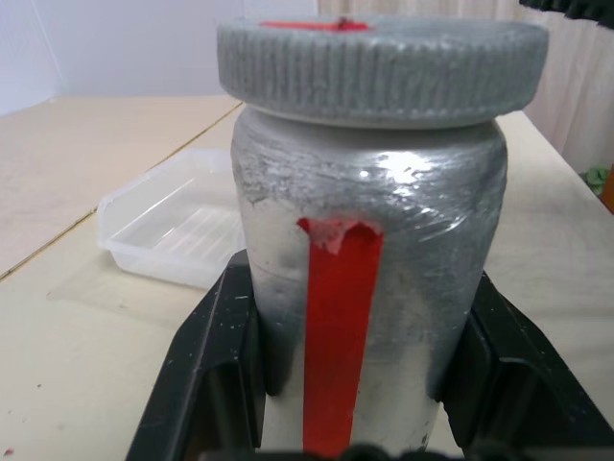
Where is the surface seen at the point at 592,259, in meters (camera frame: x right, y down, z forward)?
(0.178, 0.018, 0.233)

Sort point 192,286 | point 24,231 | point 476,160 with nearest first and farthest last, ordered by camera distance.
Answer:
point 476,160, point 192,286, point 24,231

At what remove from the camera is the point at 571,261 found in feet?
0.76

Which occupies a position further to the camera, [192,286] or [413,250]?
[192,286]

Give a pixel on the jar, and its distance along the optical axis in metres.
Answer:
[369, 192], 0.053 metres

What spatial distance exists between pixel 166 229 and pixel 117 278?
55 millimetres

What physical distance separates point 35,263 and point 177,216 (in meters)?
0.10

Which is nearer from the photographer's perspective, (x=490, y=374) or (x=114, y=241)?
(x=490, y=374)

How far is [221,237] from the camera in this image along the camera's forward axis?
0.874 feet

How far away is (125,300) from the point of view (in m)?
0.22

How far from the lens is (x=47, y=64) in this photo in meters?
0.67

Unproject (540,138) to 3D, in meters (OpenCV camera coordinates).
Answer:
(0.256, -0.102, 0.411)

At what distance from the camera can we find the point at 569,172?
337 mm

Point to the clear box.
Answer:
(177,226)

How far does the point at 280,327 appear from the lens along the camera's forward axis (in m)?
0.07

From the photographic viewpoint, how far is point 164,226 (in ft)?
0.92

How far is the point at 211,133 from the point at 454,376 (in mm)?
453

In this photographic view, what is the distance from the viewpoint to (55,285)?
0.23 m
